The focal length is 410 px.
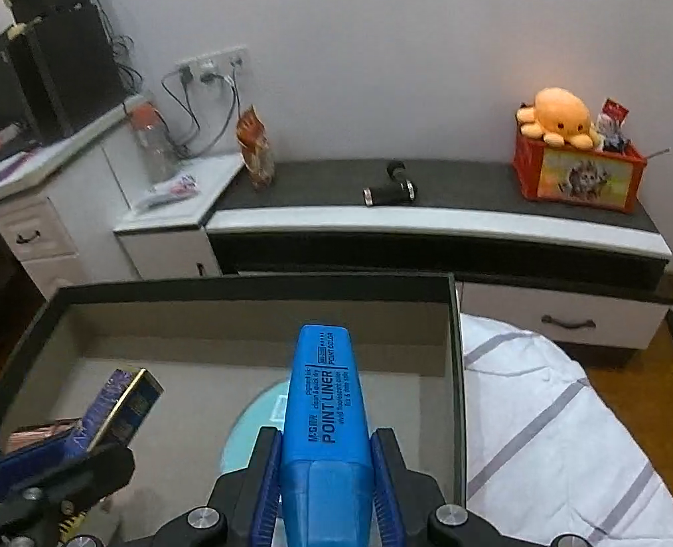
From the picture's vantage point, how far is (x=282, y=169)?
1214 mm

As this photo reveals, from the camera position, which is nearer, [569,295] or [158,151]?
[569,295]

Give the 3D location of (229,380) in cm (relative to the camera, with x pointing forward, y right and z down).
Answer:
(24.3, -6.6, 6.6)

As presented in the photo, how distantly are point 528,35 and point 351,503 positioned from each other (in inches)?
45.72

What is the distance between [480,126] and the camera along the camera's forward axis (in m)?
1.07

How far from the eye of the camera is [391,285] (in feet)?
0.73

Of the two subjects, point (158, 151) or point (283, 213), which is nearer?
point (283, 213)

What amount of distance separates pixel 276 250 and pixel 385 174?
0.37 metres

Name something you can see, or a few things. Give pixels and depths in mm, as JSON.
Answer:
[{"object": "blue highlighter", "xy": [324, 448], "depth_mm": 99}, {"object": "striped white quilt", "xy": [563, 455], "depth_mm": 175}, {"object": "blue box", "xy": [125, 405], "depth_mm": 139}]

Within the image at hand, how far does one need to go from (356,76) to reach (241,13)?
37.5cm

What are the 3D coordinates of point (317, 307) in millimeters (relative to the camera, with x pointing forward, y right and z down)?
(237, -11, 19)

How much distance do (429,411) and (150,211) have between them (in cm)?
108.0

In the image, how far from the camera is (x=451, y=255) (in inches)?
36.21

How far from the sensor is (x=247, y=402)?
0.753 ft

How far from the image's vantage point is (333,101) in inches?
43.86

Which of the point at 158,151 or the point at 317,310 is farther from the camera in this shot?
the point at 158,151

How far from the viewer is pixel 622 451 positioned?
0.557ft

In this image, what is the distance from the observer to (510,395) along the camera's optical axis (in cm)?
21.0
